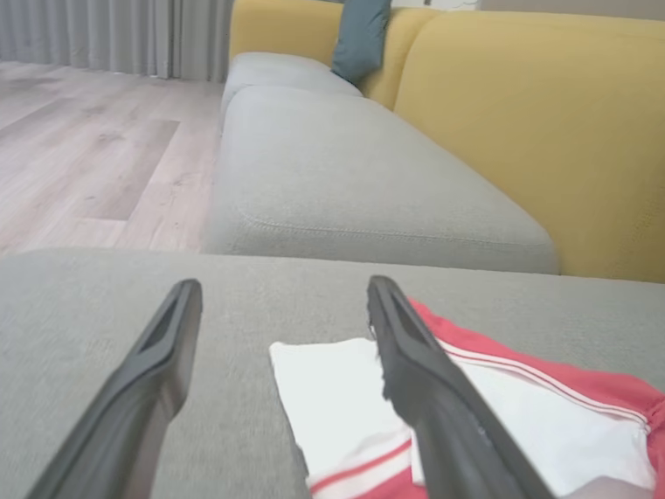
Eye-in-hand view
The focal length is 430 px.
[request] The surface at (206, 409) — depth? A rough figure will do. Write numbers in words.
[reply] twenty-six centimetres
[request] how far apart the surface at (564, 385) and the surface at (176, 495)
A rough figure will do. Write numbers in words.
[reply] twenty-four centimetres
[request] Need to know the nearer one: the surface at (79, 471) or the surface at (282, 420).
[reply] the surface at (79, 471)
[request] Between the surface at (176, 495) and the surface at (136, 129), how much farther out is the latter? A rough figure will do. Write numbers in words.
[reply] one hundred seventy-seven centimetres
